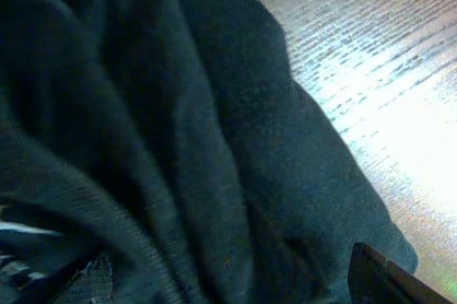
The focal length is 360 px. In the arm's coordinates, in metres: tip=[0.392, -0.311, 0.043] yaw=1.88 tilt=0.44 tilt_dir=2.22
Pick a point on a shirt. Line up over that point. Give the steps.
Shirt: pixel (155, 137)
Where the gripper would land: (195, 212)
Gap right in the image: about -0.010 m
Gap up in the image: about 0.026 m
Image right, in the arm's axes = (cos(yaw), sin(yaw)) = (cos(1.88), sin(1.88)) = (-0.304, 0.953)
Image up, in the arm's axes = (-sin(yaw), cos(yaw)) = (-0.953, -0.304)
Move = gap right * image right + gap up * image up = -0.010 * (-0.304, 0.953) + 0.026 * (-0.953, -0.304) = (-0.022, -0.017) m
Target = tip + move = (0.392, -0.311) + (-0.022, -0.017) = (0.370, -0.328) m
Length of the move = sqrt((-0.022)^2 + (-0.017)^2) = 0.028 m
Already lined up (within 0.02 m)? 0.028 >= 0.02, so no
